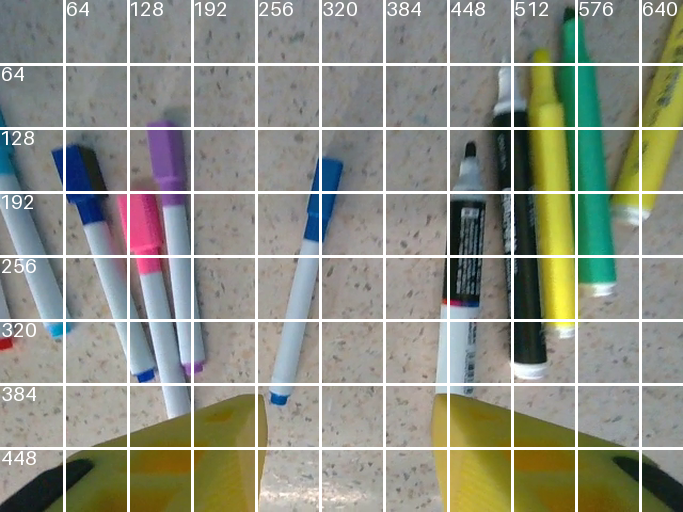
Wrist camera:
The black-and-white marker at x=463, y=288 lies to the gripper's right.
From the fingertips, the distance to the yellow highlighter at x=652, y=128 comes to one hundred seventy-seven millimetres.
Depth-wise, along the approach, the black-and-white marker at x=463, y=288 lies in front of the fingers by eighty-two millimetres.
